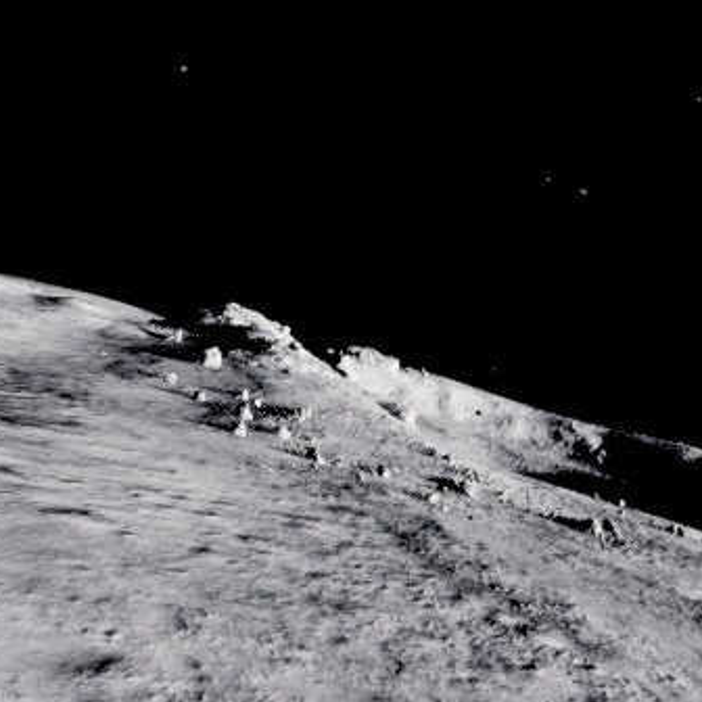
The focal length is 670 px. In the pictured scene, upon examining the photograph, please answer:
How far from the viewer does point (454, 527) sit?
36613 mm

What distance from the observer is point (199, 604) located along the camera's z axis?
11271 millimetres

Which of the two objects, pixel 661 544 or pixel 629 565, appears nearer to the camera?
pixel 629 565

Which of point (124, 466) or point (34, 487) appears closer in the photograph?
point (34, 487)

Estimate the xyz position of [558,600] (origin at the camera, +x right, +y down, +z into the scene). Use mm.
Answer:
(7340, 8789, 24241)

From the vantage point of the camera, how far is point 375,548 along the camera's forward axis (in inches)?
914

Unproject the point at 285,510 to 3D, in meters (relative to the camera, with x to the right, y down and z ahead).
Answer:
(-2.45, 5.94, 25.43)

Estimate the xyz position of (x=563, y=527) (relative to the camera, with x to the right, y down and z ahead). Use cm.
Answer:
(1733, 1439, 5569)

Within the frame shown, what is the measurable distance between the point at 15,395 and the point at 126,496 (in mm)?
25402

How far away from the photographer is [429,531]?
32058 mm

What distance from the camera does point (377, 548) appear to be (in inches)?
919

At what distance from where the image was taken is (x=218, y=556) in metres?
15.2

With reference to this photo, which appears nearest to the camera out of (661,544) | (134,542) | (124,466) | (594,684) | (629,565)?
(134,542)

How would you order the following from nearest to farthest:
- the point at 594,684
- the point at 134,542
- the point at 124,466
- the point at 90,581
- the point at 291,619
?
the point at 90,581
the point at 291,619
the point at 134,542
the point at 594,684
the point at 124,466

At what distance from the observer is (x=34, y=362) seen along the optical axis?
6771 cm

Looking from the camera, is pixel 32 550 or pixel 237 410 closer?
pixel 32 550

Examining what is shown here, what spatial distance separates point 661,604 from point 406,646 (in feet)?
74.3

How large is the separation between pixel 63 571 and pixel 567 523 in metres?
55.5

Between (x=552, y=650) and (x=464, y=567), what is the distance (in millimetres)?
8474

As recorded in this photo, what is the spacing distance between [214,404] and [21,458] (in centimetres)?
5166

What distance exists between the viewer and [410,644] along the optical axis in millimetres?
13436

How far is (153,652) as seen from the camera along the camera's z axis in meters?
8.69

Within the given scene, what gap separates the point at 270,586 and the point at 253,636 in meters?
3.52
